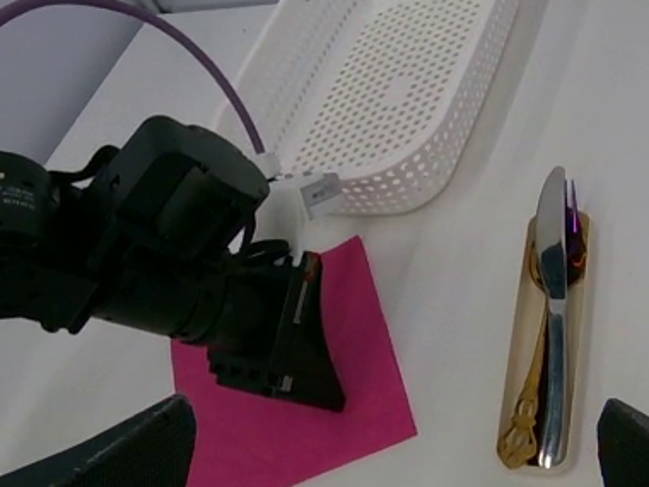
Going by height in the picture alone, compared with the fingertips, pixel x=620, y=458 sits lower.
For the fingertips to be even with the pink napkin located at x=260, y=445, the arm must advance 18.4 cm.
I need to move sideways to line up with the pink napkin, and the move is 11.2 cm left.
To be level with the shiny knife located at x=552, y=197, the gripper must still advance 30.5 cm.
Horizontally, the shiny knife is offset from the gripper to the right.
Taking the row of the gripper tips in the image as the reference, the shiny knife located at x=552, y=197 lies above it.
